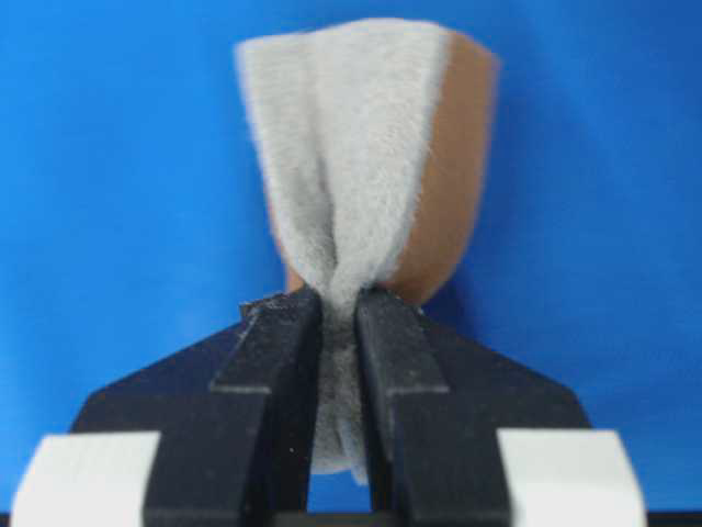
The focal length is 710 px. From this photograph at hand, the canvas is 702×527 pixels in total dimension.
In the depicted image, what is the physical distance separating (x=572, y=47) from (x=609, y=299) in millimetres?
68

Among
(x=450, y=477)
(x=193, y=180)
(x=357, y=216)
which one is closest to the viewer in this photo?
(x=450, y=477)

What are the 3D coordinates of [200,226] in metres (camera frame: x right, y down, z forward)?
(-0.037, -0.012, 0.181)

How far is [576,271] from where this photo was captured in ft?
0.591

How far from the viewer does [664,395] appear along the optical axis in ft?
0.572

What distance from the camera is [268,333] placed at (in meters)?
0.110

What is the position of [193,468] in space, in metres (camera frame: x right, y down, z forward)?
(-0.015, 0.019, 0.070)

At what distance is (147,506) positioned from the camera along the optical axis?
0.215ft

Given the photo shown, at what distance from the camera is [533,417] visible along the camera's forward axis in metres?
0.079

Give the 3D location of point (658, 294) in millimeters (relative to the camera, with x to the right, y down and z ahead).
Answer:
(78, 5, 178)

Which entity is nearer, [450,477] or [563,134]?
[450,477]

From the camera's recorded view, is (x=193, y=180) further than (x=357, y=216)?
Yes

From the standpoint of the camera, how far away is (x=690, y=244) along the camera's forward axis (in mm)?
179

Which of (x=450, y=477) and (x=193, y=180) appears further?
(x=193, y=180)

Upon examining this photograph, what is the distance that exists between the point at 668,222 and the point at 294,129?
3.84 inches

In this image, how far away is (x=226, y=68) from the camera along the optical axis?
0.620ft

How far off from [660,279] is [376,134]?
82mm

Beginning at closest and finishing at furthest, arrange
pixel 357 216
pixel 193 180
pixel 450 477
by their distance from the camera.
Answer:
pixel 450 477
pixel 357 216
pixel 193 180

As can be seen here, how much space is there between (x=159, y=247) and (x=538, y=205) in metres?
0.097

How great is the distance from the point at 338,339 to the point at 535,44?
0.100 meters

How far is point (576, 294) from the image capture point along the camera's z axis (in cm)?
17.9

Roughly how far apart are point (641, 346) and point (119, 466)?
143mm

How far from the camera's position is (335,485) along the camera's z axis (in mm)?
181
